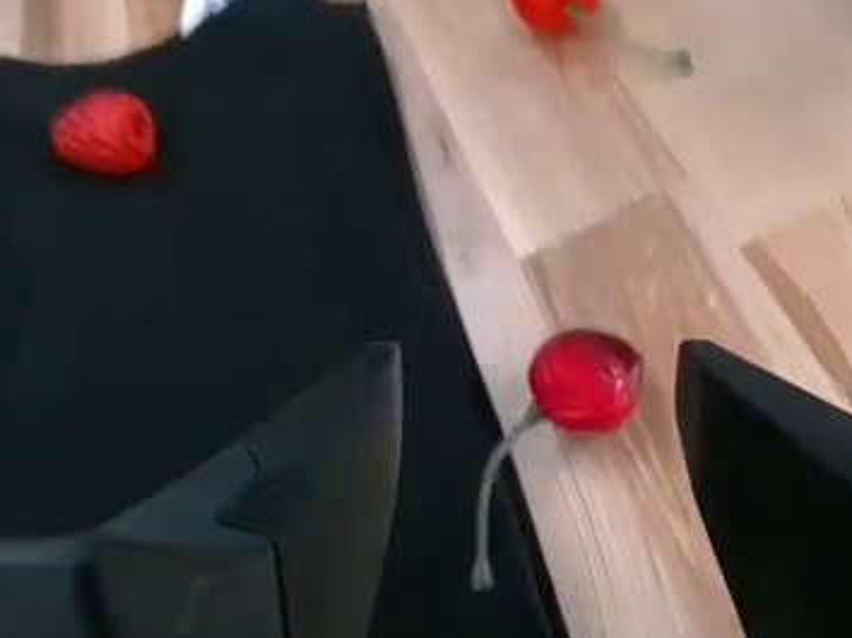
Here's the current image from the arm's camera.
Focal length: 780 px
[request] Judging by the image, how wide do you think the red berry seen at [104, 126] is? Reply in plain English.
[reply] The red berry seen at [104, 126] is roughly 1.1 in across.
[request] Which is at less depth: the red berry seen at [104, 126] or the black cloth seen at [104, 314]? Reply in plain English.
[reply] Between the red berry seen at [104, 126] and the black cloth seen at [104, 314], the one that comes first in depth is the black cloth.
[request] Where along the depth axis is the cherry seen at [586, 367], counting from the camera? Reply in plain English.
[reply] The cherry seen at [586, 367] lies at roughly 5.8 in from the camera.
